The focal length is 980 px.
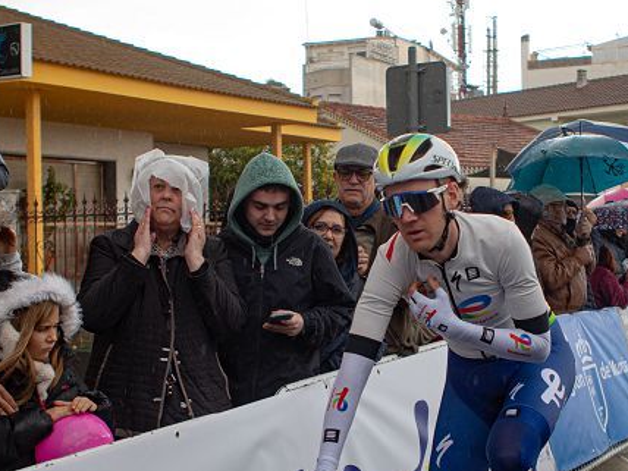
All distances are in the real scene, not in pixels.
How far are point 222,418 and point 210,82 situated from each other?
700 inches

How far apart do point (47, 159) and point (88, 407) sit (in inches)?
647

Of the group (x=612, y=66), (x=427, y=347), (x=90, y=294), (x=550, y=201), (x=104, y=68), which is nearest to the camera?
(x=90, y=294)

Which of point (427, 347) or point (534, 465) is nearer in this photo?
point (534, 465)

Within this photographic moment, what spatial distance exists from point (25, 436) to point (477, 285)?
6.20 feet

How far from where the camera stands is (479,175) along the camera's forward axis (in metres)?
31.1

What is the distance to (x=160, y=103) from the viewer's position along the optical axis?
17890mm

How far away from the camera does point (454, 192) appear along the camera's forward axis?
157 inches

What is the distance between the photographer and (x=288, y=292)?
5.43m

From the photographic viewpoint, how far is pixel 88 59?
1820cm

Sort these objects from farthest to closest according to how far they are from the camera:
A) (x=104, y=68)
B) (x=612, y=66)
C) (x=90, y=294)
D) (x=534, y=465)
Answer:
(x=612, y=66) > (x=104, y=68) > (x=90, y=294) > (x=534, y=465)

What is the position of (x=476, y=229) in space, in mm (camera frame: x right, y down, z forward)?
(642, -20, 3894)

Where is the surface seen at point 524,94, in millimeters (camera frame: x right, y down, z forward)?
(11622, -7717, 54848)

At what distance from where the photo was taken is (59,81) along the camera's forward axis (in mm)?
15647

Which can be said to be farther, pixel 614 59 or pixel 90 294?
pixel 614 59

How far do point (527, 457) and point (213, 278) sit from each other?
194 centimetres

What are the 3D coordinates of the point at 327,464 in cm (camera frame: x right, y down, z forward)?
(5, 76, 321)

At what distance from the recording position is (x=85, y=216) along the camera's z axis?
37.1 feet

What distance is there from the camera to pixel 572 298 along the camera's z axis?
796 centimetres

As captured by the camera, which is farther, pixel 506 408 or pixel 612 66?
pixel 612 66

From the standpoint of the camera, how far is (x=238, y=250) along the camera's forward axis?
5521 mm

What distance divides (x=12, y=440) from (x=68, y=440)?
218mm

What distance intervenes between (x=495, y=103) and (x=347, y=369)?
5464 cm
